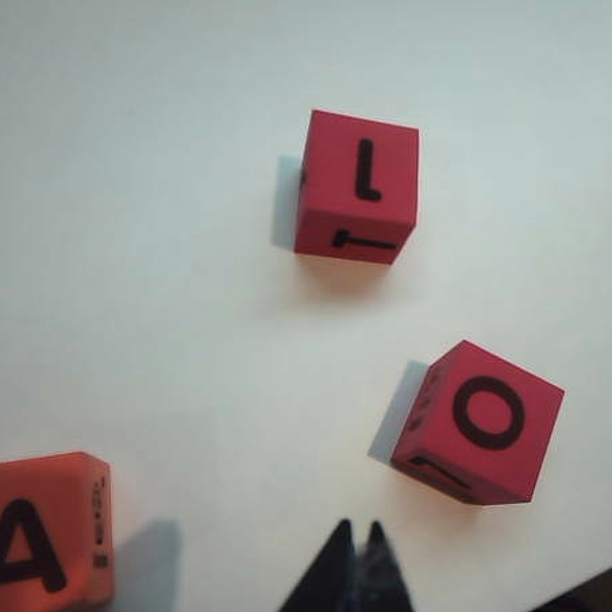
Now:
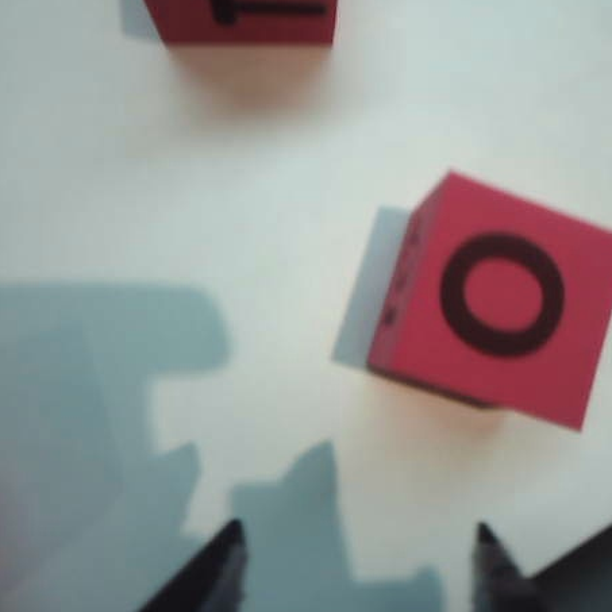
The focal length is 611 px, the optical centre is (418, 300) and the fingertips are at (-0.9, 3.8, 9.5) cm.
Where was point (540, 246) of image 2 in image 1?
[512, 388]
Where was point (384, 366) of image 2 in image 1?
[408, 454]
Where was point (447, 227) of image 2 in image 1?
[459, 370]
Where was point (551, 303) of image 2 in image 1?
[517, 421]
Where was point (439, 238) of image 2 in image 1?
[454, 376]
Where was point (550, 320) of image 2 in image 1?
[516, 431]
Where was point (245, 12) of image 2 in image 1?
[350, 242]
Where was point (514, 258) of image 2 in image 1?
[496, 392]
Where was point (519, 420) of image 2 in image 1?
[489, 512]
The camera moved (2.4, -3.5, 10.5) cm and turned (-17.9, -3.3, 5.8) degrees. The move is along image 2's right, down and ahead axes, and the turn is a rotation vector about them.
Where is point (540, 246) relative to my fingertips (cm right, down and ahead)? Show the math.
Match in image 1: (512, 388)
Lens distortion: small
Without the rotation = (512, 388) rotated by (17.9, 3.3, -5.8) degrees = (548, 184)
Shift in y = 184 - 246 = -62 px
Pixels from centre = 184 - 300 = -116 px
Depth = (focal length × move down - pixels from centre × move ahead) / shift = (611 × (-3.5) - (-116) × 10.5) / (-62) = (-2138.5 - (-1218)) / (-62) = -920.5 / (-62) = 14.8 cm
Right of the camera = (x - centre x) × depth / focal length = (540 - 418) × 14.8 / 611 = 3.0 cm
Down from the camera = (y - centre y) × depth / focal length = (246 - 300) × 14.8 / 611 = -1.3 cm
Offset = (right, down, depth) - fingertips = (3.0, -1.3, 14.8) - (-0.9, 3.8, 9.5) = (3.9, -5.1, 5.3) cm
Between the fingers? no
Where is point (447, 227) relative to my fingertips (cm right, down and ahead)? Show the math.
Match in image 1: (459, 370)
Lens distortion: small
Without the rotation = (459, 370) rotated by (17.9, 3.3, -5.8) degrees = (493, 171)
Shift in y = 171 - 227 = -56 px
Pixels from centre = 171 - 300 = -129 px
Depth = (focal length × move down - pixels from centre × move ahead) / shift = (611 × (-3.5) - (-129) × 10.5) / (-56) = (-2138.5 - (-1354.5)) / (-56) = -784 / (-56) = 14.0 cm
Right of the camera = (x - centre x) × depth / focal length = (447 - 418) × 14.0 / 611 = 0.7 cm
Down from the camera = (y - centre y) × depth / focal length = (227 - 300) × 14.0 / 611 = -1.7 cm
Offset = (right, down, depth) - fingertips = (0.7, -1.7, 14.0) - (-0.9, 3.8, 9.5) = (1.6, -5.5, 4.5) cm
Between the fingers? no
